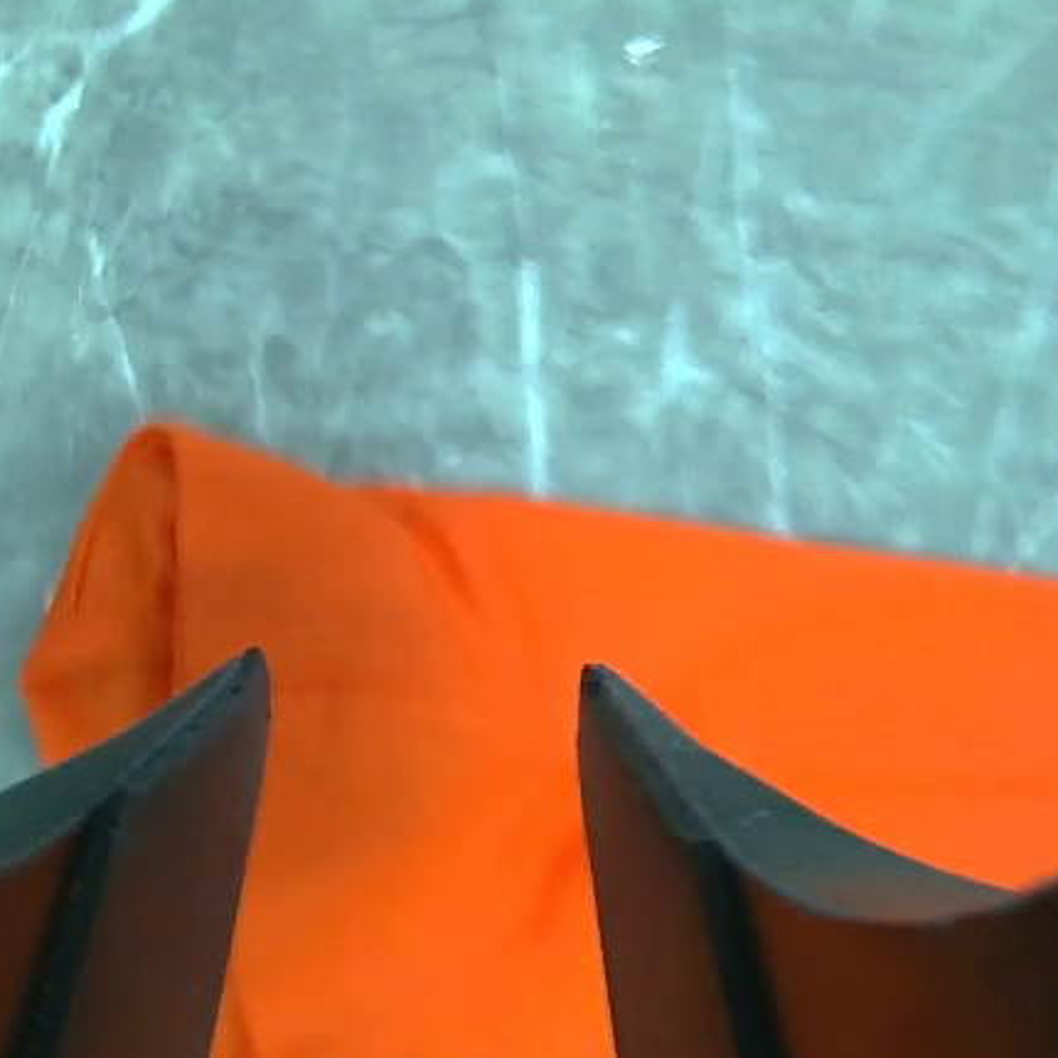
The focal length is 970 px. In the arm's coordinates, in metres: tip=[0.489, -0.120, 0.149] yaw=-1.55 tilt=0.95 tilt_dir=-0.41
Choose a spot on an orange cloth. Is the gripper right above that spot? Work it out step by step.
Orange cloth: pixel (980, 719)
Going straight down, the gripper lands at: (212, 613)
Gap right in the picture ≈ 0.359 m
Gap up in the picture ≈ -0.064 m
Picture right, in the arm's axes = (cos(yaw), sin(yaw)) = (cos(-1.55), sin(-1.55)) = (0.021, -1.000)
Picture up, in the arm's axes = (-sin(yaw), cos(yaw)) = (1.000, 0.021)
Move = gap right × picture right + gap up × picture up = 0.359 × (0.021, -1.000) + (-0.064) × (1.000, 0.021) = (-0.056, -0.360) m
Goal = tip + move = (0.489, -0.120) + (-0.056, -0.360) = (0.433, -0.480) m
Distance to move = √((-0.056)² + (-0.360)²) = 0.364 m
Lined up (within 0.02 m)? 0.364 ≥ 0.02, so no
